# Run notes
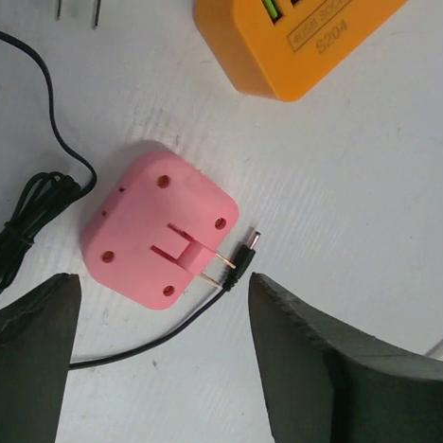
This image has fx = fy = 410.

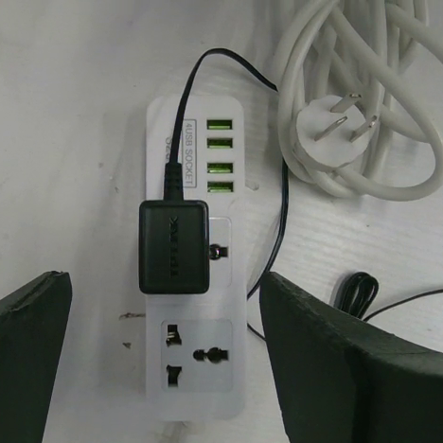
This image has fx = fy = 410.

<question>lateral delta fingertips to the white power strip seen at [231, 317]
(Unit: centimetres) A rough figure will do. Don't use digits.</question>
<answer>Right by three centimetres.</answer>
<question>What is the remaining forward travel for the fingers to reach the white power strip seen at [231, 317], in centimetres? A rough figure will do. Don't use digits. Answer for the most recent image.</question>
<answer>One centimetre.</answer>
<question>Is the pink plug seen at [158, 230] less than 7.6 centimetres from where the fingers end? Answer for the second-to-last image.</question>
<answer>Yes.</answer>
